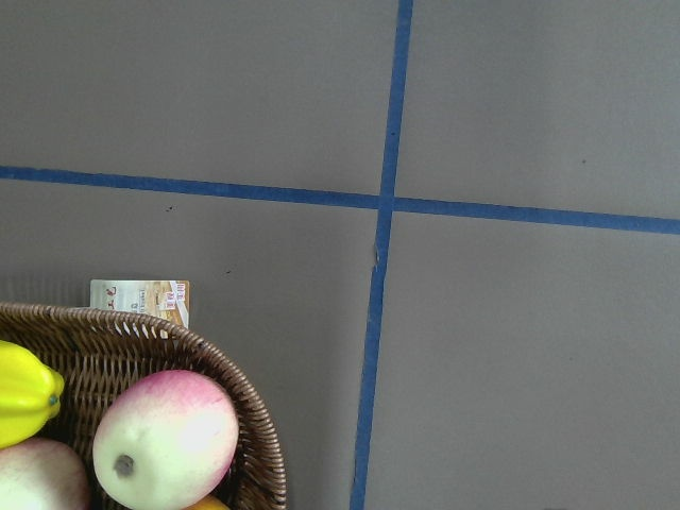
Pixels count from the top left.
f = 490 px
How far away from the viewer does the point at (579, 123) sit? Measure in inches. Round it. Somewhere near 13 in.
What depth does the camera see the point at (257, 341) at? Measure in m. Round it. I'd say 0.36 m.
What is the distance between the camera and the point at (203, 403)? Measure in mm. It's about 297 mm away.
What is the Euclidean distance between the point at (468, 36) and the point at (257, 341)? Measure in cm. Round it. Close to 27 cm.
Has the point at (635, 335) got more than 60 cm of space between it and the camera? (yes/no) No
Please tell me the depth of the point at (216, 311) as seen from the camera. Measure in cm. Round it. Roughly 36 cm from the viewpoint.
